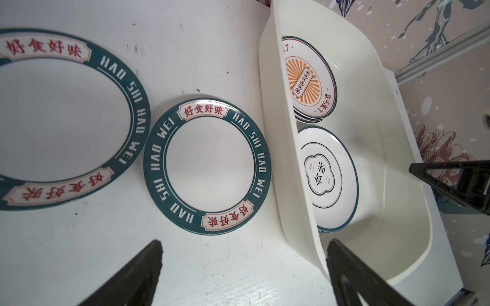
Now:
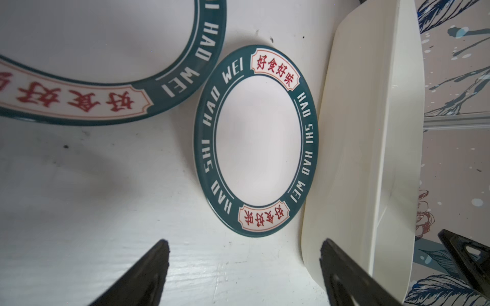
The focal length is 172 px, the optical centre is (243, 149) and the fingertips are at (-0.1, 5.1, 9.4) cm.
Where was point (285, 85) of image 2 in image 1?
[217, 115]
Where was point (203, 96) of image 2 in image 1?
[145, 154]
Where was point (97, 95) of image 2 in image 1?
[83, 181]
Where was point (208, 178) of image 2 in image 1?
[167, 203]
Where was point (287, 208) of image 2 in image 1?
[251, 204]
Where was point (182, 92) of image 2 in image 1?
[131, 158]
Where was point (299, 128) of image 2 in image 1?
[245, 138]
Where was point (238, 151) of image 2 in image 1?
[191, 177]
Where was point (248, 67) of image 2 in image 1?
[179, 120]
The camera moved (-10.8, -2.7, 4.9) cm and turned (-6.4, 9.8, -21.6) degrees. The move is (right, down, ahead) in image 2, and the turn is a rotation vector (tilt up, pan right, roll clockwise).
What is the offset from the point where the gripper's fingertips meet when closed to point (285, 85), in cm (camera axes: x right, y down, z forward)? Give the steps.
In image 1: (217, 115)
Lens distortion: small
Without the rotation = (217, 115) rotated by (6.4, -9.8, 21.6) degrees = (205, 80)
Parallax in x = 205 - 285 = -80 px
Pixels from centre = 205 - 243 = -38 px
Depth = (focal length * move right - pixels from centre * move ahead) / parallax = (172 * (-10.8) - (-38) * 4.9) / (-80) = (-1857.6 - (-186.2)) / (-80) = -1671.4 / (-80) = 20.9 cm
Right of the camera ~ 5.0 cm
Down from the camera ~ -7.2 cm
From the fingertips = (right, down, depth) - fingertips = (5.0, -7.2, 20.9) - (-0.1, 5.1, 9.4) = (5.1, -12.3, 11.5) cm
Is that point where the fingertips would close? no
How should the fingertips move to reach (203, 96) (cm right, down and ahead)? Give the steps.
In image 1: (145, 154)
Lens distortion: small
Without the rotation = (145, 154) rotated by (6.4, -9.8, 21.6) degrees = (110, 87)
Parallax in x = 110 - 203 = -93 px
Pixels from centre = 110 - 243 = -133 px
Depth = (focal length * move right - pixels from centre * move ahead) / parallax = (172 * (-10.8) - (-133) * 4.9) / (-93) = (-1857.6 - (-651.7)) / (-93) = -1205.9 / (-93) = 13.0 cm
Right of the camera ~ -3.1 cm
Down from the camera ~ -3.7 cm
From the fingertips = (right, down, depth) - fingertips = (-3.1, -3.7, 13.0) - (-0.1, 5.1, 9.4) = (-3.0, -8.8, 3.6) cm
Is that point where the fingertips would close? no
